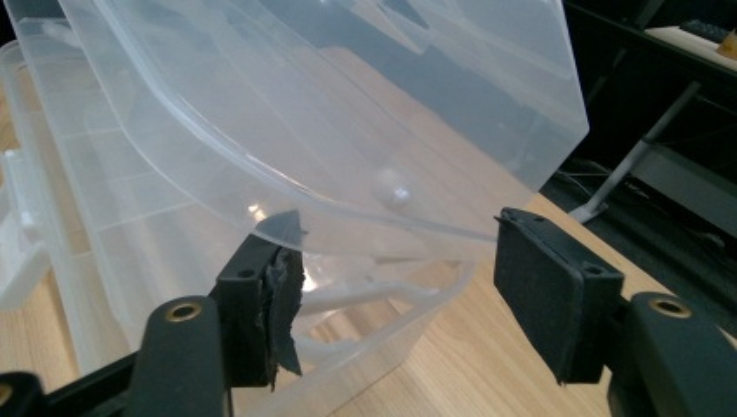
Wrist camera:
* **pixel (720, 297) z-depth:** 141.4 cm.
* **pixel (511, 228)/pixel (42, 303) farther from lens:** Pixel (42, 303).
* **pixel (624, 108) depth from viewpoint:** 165.9 cm.
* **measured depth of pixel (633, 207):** 174.6 cm.
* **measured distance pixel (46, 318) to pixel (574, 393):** 36.4 cm.
